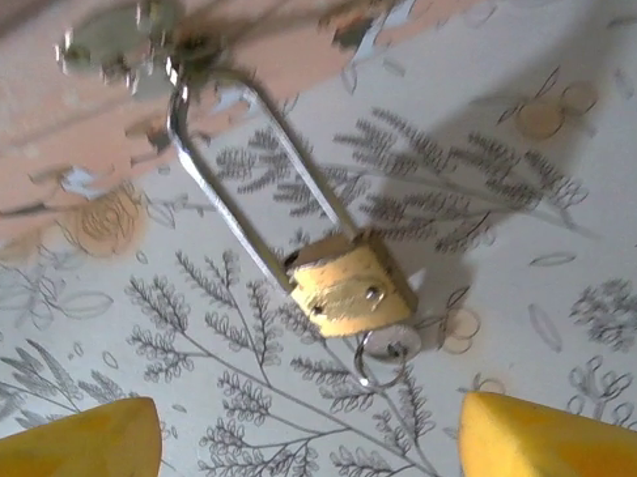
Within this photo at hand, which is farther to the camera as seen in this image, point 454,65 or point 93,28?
point 454,65

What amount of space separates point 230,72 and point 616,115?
0.102m

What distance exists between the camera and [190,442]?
0.165m

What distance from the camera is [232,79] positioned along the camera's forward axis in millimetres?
108

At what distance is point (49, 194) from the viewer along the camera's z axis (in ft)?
0.488

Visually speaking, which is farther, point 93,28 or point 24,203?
point 24,203

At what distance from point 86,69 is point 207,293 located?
0.283 feet

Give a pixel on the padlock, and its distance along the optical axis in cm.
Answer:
[348, 285], 13.1 cm

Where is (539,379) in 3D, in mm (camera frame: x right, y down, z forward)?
(60, 38, 141)

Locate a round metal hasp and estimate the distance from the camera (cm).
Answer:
[127,39], 8.8 cm

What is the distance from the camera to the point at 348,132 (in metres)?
0.152

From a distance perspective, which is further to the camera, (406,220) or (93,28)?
(406,220)

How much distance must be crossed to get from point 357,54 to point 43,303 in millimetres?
136

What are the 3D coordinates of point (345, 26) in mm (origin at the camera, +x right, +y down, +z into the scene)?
(7, -52, 123)

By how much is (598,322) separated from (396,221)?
60 mm

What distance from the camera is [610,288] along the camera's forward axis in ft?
0.450

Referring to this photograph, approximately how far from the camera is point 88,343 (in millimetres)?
173

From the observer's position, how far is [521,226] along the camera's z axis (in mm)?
142

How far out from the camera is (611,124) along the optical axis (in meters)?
0.137

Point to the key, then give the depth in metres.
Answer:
(387,348), 0.150 metres
